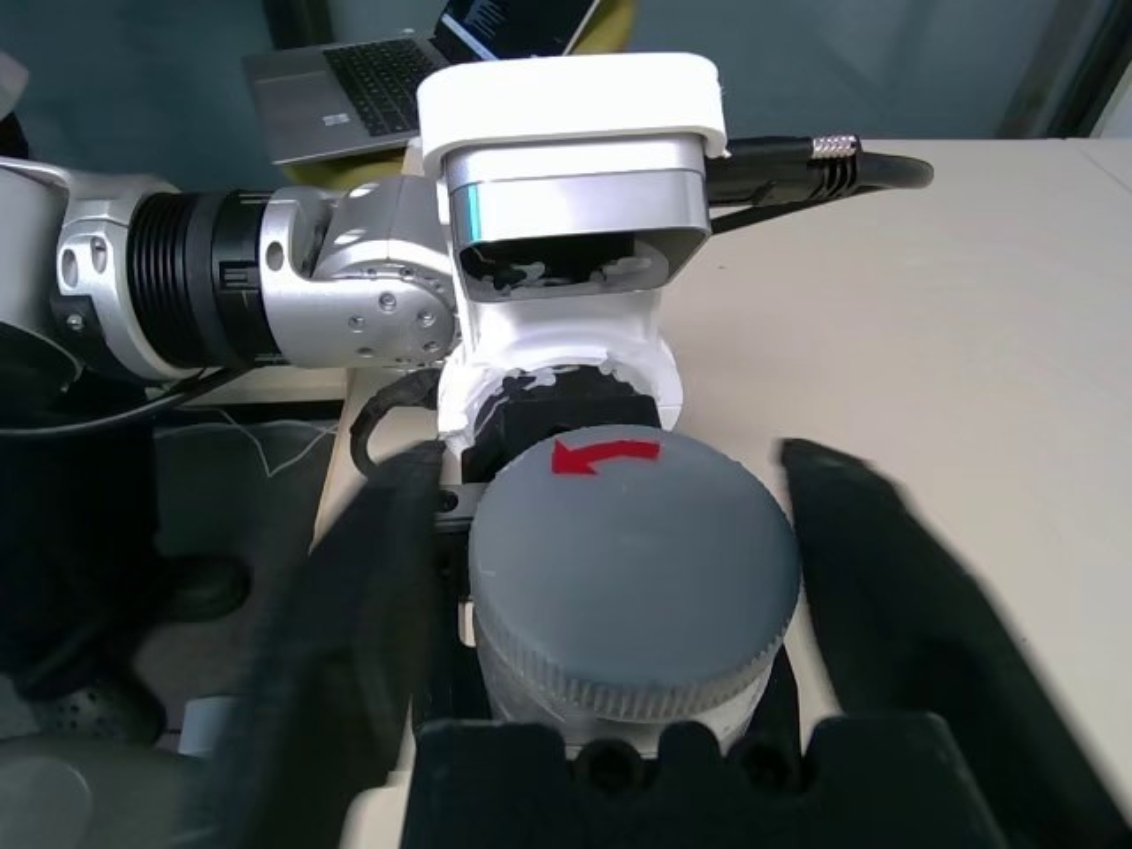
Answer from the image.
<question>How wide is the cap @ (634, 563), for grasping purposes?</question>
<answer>5.1 cm</answer>
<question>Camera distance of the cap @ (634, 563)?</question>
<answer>11.0 cm</answer>
